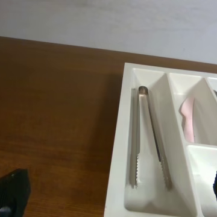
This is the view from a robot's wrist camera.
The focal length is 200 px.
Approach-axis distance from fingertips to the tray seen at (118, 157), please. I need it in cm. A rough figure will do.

11 centimeters

